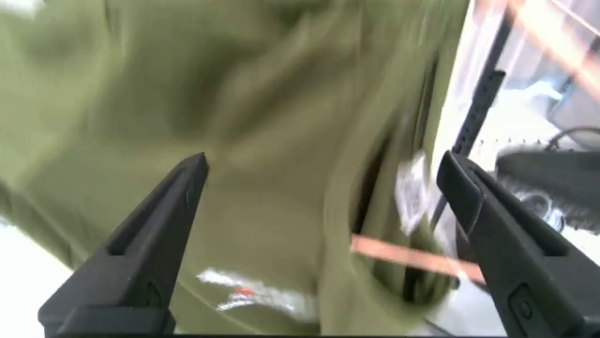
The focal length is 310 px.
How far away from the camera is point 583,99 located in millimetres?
1361

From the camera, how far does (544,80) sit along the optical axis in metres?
1.592

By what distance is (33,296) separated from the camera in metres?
1.254

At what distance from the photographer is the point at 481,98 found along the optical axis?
62.5 centimetres

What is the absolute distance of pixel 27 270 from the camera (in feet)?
4.364

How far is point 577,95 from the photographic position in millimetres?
1378

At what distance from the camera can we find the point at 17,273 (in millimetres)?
1327

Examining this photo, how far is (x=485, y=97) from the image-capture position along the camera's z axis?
24.70 inches
